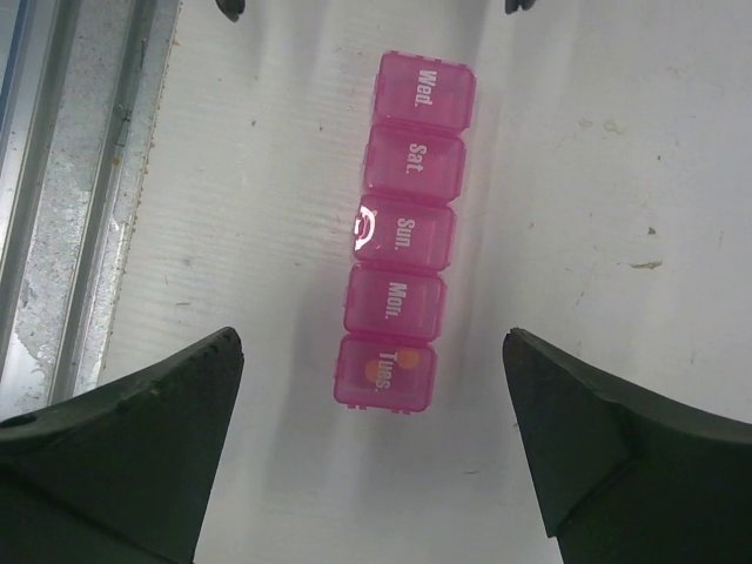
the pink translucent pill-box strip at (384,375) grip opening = 0.025 meters.
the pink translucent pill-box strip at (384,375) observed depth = 0.180 meters.
